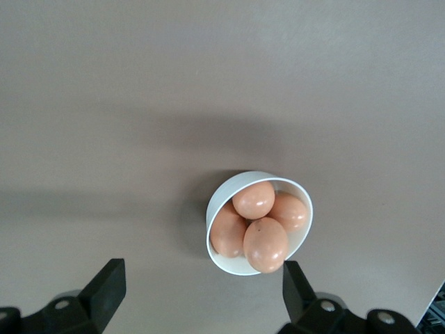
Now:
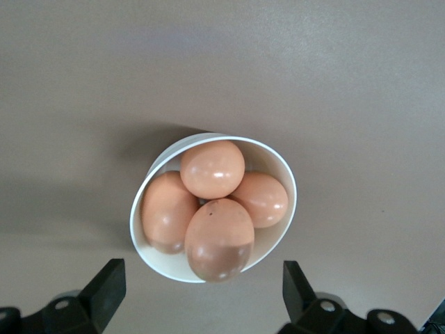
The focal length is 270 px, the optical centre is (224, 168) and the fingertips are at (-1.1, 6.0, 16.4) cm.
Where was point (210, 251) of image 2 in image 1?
[262, 253]
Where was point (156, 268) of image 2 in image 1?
[223, 268]
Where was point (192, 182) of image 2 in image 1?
[243, 210]
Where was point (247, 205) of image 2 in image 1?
[280, 219]
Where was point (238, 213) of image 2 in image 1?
[275, 227]
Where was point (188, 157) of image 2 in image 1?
[239, 194]
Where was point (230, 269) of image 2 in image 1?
[276, 263]
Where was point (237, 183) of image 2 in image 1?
[271, 206]
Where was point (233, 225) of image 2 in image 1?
[274, 235]
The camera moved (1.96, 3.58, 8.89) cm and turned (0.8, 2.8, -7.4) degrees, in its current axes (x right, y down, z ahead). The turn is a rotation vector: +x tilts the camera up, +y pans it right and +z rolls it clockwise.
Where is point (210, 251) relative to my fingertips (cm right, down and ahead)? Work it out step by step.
Match in image 1: (262, 253)
Lens distortion: small
With the camera's turn undone = (262, 253) rotated by (-0.8, -2.8, 7.4) degrees = (237, 260)
Shift in x = 237 - 210 = 27 px
Pixels from centre = 237 - 224 = 13 px
Depth = (focal length * move right - pixels from centre * move ahead) / shift = (270 * 1.96 - 13 * 8.89) / 27 = (529.2 - 115.57) / 27 = 413.63 / 27 = 15.3 cm
Right of the camera = (x - centre x) * depth / focal length = (210 - 224) * 15.3 / 270 = -0.8 cm
Down from the camera = (y - centre y) * depth / focal length = (251 - 168) * 15.3 / 270 = 4.7 cm
From the fingertips = (right, down, depth) - fingertips = (-0.8, 4.7, 15.3) - (-1.1, 6.0, 16.4) = (0.3, -1.3, -1.1) cm
Between the fingers? maybe
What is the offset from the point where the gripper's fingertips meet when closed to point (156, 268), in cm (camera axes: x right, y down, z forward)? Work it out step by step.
Match in image 1: (223, 268)
Lens distortion: small
With the camera's turn undone = (223, 268) rotated by (-0.8, -2.8, 7.4) degrees = (197, 271)
Shift in x = 197 - 156 = 41 px
Pixels from centre = 197 - 224 = -27 px
Depth = (focal length * move right - pixels from centre * move ahead) / shift = (270 * 1.96 - (-27) * 8.89) / 41 = (529.2 - (-240.03)) / 41 = 769.23 / 41 = 18.8 cm
Right of the camera = (x - centre x) * depth / focal length = (156 - 224) * 18.8 / 270 = -4.7 cm
Down from the camera = (y - centre y) * depth / focal length = (268 - 168) * 18.8 / 270 = 7.0 cm
From the fingertips = (right, down, depth) - fingertips = (-4.7, 7.0, 18.8) - (-1.1, 6.0, 16.4) = (-3.6, 1.0, 2.4) cm
Between the fingers? no
